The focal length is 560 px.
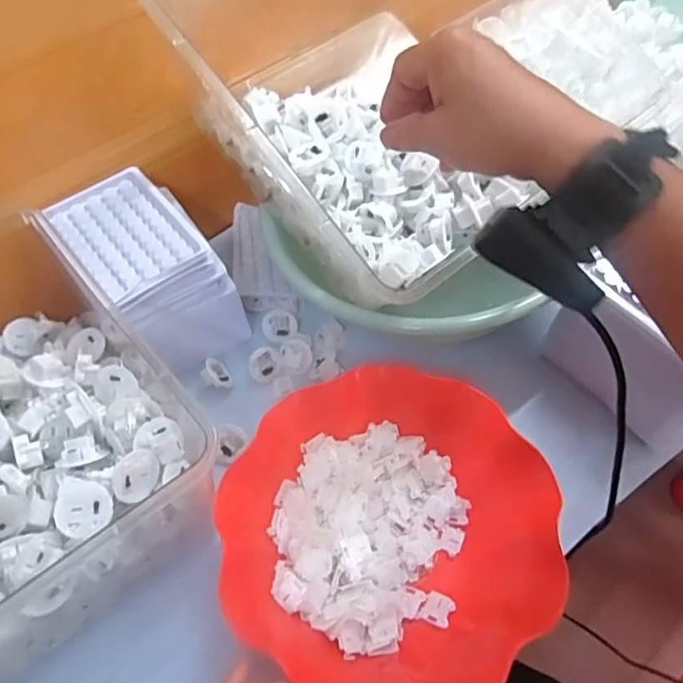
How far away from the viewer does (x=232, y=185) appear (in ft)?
1.851

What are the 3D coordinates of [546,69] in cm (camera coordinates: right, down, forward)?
(22.9, -30.3, 61.8)

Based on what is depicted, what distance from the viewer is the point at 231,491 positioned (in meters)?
0.393

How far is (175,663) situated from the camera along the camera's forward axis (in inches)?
15.83

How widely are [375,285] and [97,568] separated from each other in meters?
0.240

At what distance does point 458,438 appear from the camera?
43.8cm

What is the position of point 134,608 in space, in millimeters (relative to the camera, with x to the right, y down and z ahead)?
(-146, 188, 404)

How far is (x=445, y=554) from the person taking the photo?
419 mm

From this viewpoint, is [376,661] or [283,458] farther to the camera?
[283,458]

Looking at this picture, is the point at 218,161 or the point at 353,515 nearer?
the point at 353,515

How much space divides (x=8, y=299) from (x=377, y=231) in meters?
0.335

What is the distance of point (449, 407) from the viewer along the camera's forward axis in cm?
43.4

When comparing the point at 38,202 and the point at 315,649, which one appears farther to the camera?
the point at 38,202

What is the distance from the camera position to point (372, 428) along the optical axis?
45.5 cm

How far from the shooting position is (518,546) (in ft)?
1.271

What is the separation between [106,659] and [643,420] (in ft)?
1.410

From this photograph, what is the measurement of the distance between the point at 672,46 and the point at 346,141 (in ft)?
1.614

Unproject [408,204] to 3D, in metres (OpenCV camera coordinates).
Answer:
(0.055, -0.113, 0.462)

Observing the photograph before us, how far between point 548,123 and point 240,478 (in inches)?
11.65

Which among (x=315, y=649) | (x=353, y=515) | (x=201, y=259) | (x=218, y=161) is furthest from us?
(x=218, y=161)

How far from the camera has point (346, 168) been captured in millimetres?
460

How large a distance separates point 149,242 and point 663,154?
14.58 inches

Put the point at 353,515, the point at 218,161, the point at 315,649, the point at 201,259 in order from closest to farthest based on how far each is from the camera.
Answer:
the point at 315,649, the point at 353,515, the point at 201,259, the point at 218,161
